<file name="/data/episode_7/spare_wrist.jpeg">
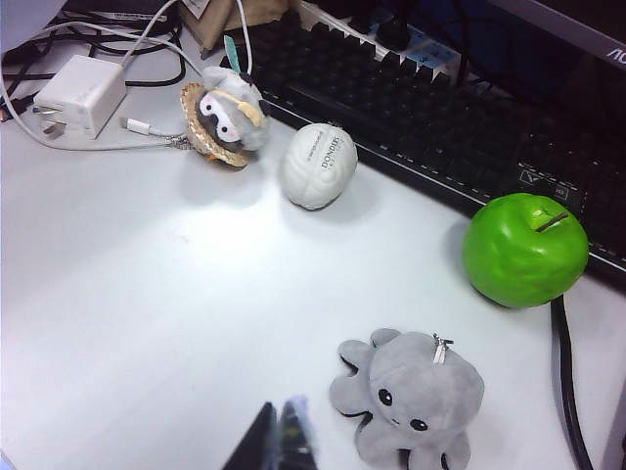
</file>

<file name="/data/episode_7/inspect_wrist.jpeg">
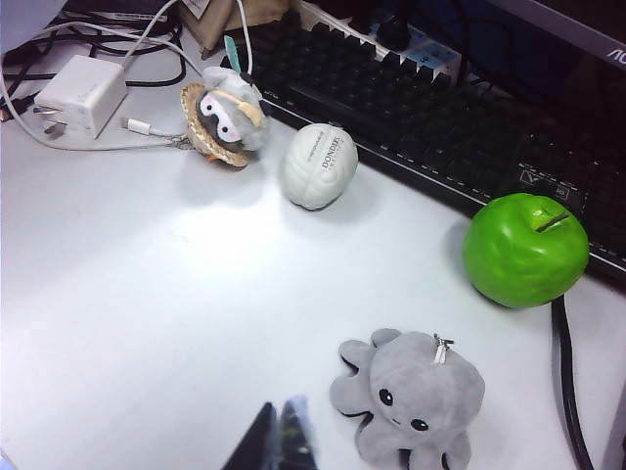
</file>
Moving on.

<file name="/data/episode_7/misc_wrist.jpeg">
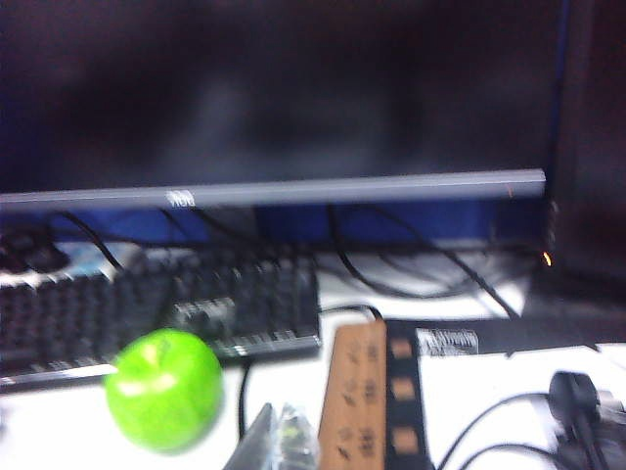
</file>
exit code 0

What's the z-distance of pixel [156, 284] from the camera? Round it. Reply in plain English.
Measured from the camera, pixel [156, 284] is 0.45 m away.

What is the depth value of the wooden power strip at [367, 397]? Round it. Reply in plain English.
The distance from the camera to the wooden power strip at [367, 397] is 0.31 m.

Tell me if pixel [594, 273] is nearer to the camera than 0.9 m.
Yes.

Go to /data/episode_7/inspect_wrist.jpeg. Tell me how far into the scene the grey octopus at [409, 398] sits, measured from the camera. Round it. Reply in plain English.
From the lens, the grey octopus at [409, 398] is about 0.23 m away.

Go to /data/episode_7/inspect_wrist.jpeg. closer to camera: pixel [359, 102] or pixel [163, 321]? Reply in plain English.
When pixel [359, 102] and pixel [163, 321] are compared by distance to the camera, the closer is pixel [163, 321].

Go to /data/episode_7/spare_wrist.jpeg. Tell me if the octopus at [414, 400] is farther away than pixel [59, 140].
No.

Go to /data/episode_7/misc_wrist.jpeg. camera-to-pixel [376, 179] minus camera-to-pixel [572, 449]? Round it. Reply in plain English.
The depth gap between pixel [572, 449] and the farther pixel [376, 179] is 0.11 m.

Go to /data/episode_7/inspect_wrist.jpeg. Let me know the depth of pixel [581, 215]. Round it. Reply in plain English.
The z-distance from the camera to pixel [581, 215] is 0.37 m.

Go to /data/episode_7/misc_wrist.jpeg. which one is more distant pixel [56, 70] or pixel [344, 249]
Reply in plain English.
Out of pixel [56, 70] and pixel [344, 249], the one further from the camera is pixel [344, 249].

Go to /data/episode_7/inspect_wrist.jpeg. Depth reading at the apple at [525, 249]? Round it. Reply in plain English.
Measured from the camera, the apple at [525, 249] is 0.29 m away.

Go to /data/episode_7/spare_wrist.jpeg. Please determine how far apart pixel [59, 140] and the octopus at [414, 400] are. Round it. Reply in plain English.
In the real scene, pixel [59, 140] and the octopus at [414, 400] are separated by 0.33 m, point to point.

